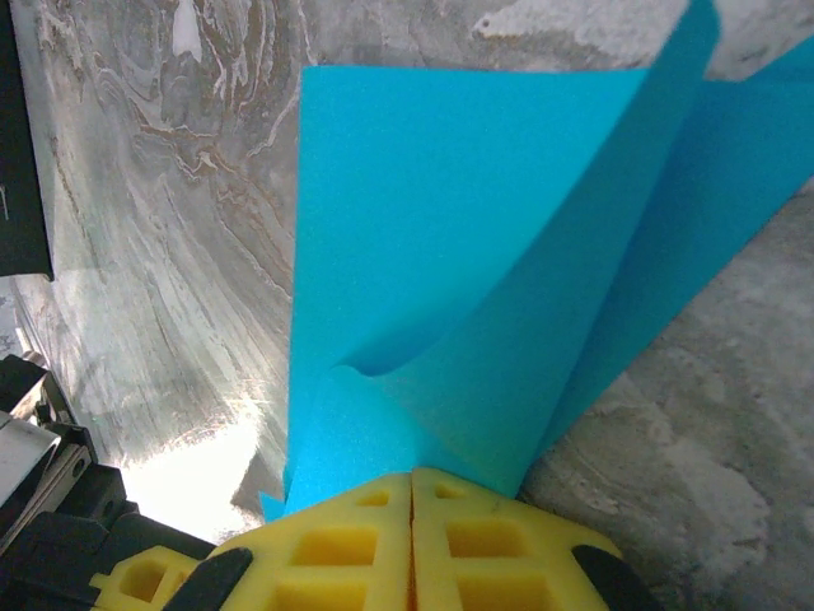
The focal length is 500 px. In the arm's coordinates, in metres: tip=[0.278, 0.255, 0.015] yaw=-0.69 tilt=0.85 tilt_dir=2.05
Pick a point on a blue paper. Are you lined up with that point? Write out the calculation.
Blue paper: pixel (496, 222)
Going straight down, the gripper lands at: (428, 487)
Gap right in the image ≈ 0.019 m
Gap up in the image ≈ 0.049 m
Image right, in the arm's axes = (cos(yaw), sin(yaw)) = (cos(-0.69), sin(-0.69)) = (0.771, -0.637)
Image up, in the arm's axes = (-sin(yaw), cos(yaw)) = (0.637, 0.771)
Move = gap right * image right + gap up * image up = 0.019 * (0.771, -0.637) + 0.049 * (0.637, 0.771) = (0.046, 0.026) m
Goal = tip + move = (0.278, 0.255) + (0.046, 0.026) = (0.324, 0.281) m
Length of the move = sqrt(0.046^2 + 0.026^2) = 0.053 m
Lined up (within 0.02 m)? 0.053 >= 0.02, so no
